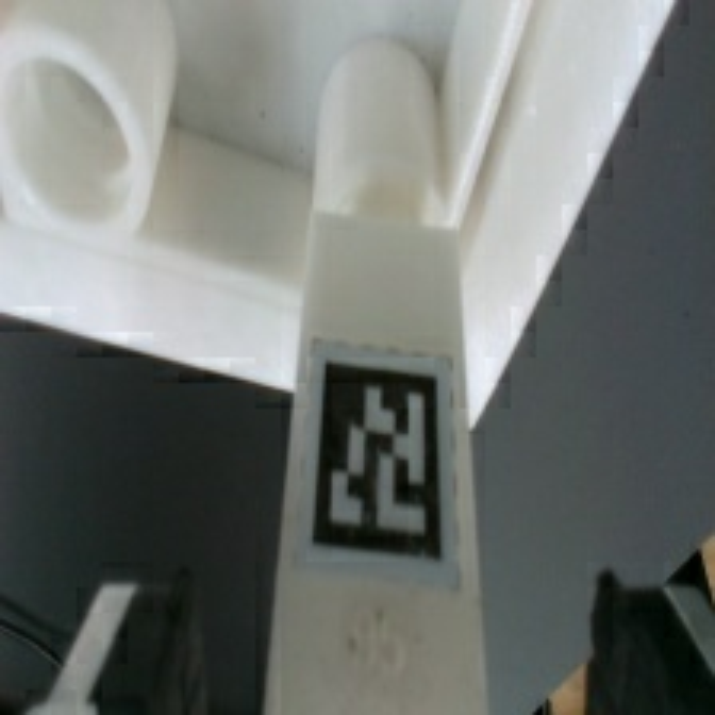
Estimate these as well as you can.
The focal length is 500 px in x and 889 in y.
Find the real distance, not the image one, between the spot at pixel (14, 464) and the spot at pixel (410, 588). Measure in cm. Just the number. 21.4
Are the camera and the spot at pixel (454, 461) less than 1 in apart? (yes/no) No
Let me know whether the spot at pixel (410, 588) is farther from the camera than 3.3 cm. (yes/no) Yes
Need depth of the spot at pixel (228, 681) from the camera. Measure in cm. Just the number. 34.4
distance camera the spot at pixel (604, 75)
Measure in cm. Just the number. 9.7
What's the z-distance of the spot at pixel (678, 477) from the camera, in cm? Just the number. 21.9
